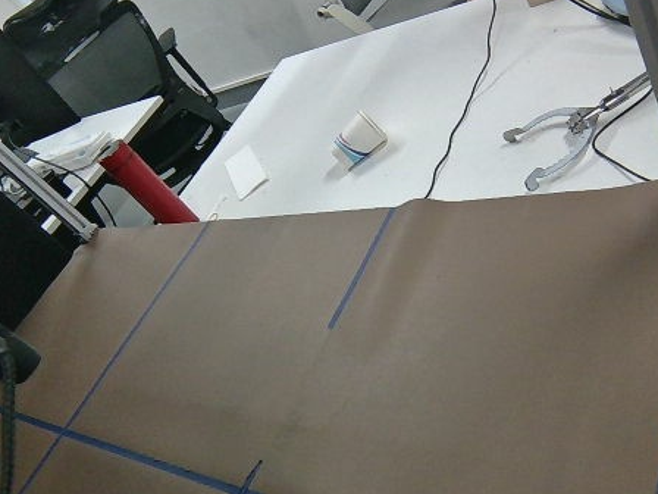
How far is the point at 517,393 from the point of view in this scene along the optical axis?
23.08 inches

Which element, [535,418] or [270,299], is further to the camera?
[270,299]

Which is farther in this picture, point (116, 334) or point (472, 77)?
point (472, 77)

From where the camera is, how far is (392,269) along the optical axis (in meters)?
0.80

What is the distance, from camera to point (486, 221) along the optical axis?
0.77 m

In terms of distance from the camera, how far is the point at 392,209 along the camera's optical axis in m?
0.89

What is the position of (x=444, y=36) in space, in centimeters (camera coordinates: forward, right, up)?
(138.0, 23.3, 42.4)

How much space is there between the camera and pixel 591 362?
0.56 metres

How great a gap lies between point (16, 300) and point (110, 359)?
1.472 ft

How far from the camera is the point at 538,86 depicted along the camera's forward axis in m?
1.07

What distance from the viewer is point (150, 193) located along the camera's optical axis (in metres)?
1.35

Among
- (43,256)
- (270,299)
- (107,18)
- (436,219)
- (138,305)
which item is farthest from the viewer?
(107,18)

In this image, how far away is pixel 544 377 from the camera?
22.91 inches

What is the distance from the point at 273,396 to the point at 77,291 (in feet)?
2.16

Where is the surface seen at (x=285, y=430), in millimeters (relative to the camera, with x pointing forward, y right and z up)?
(723, -46, -196)

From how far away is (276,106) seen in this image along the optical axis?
162.7cm

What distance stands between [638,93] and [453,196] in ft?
0.95

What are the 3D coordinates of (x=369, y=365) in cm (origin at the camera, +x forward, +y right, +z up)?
(71.6, 4.3, -12.6)

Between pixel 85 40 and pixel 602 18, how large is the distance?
1.96m

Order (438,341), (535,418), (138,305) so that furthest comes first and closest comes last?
(138,305) → (438,341) → (535,418)

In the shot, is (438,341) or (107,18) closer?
(438,341)

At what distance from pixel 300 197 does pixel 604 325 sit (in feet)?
2.51

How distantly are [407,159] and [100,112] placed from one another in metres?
1.76
